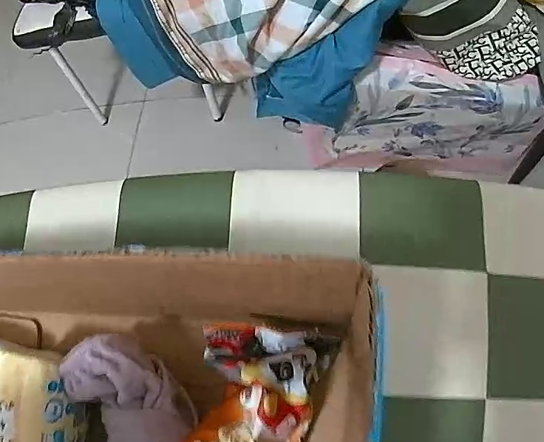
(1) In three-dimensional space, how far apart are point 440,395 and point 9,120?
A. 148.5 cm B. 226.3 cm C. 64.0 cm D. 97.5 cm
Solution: A
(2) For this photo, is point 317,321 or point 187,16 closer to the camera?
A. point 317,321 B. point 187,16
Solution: A
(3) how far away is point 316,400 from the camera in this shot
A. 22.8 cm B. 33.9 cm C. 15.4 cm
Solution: A
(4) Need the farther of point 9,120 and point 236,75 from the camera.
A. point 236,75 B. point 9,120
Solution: B
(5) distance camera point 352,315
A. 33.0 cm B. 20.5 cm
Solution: B
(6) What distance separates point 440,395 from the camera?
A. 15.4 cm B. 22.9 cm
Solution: B
